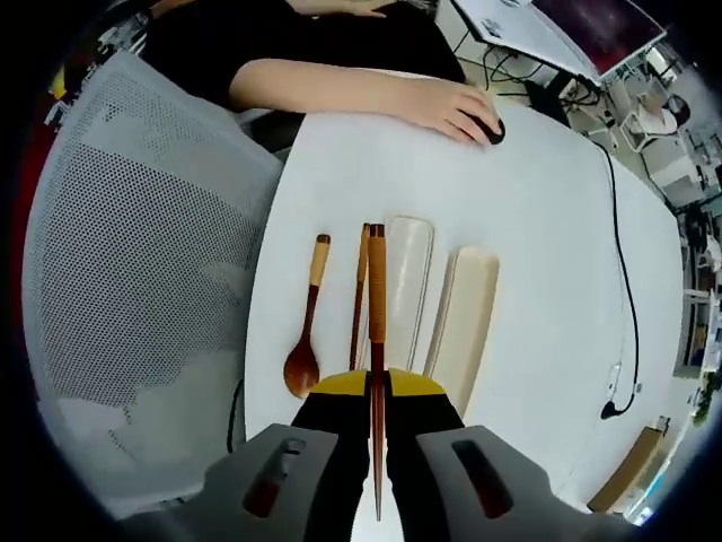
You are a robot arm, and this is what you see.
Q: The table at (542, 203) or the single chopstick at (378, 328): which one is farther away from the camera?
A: The table
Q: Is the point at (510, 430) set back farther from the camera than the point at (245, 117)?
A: Nope
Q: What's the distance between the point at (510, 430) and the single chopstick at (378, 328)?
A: Approximately 27.9 centimetres
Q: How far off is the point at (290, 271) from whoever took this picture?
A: Approximately 25.3 centimetres
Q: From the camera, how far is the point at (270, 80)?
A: Approximately 23.3 centimetres
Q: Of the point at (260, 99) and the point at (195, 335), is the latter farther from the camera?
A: Nope
